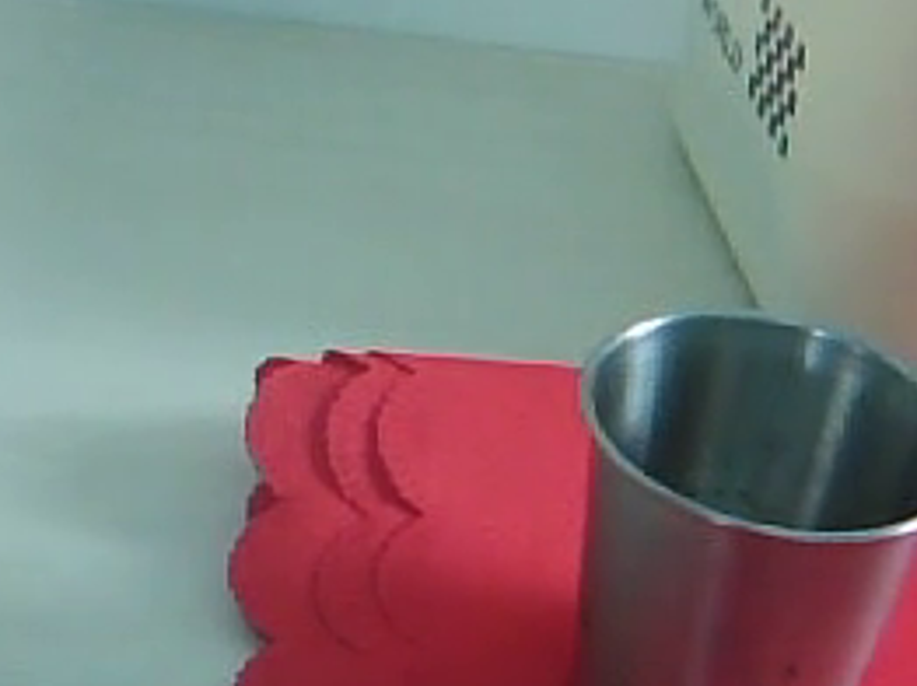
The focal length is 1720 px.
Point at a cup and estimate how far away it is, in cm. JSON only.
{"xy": [778, 463], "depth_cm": 36.0}
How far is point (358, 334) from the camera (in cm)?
48.5
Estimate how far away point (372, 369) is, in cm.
41.9
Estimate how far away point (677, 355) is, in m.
0.347
